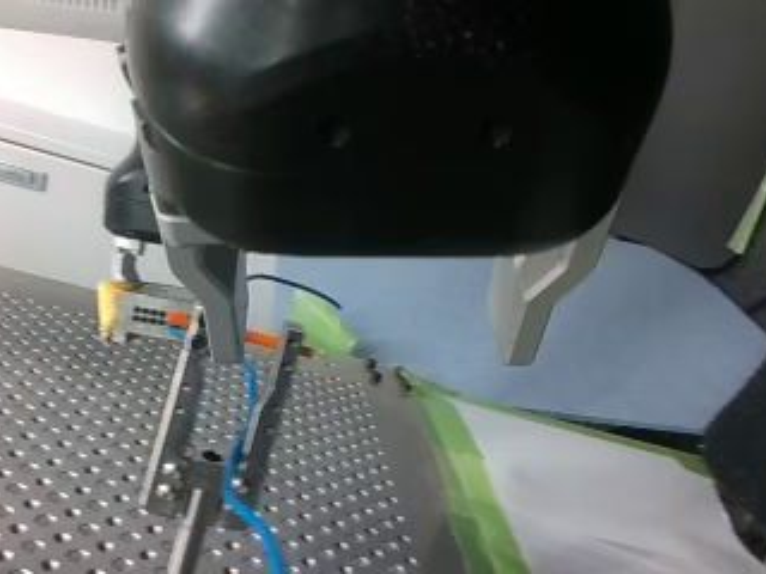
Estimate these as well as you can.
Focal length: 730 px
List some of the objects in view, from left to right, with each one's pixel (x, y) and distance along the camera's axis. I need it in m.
1. green tape: [324, 328]; 0.714 m
2. green tape: [424, 388]; 0.669 m
3. green tape: [487, 541]; 0.446 m

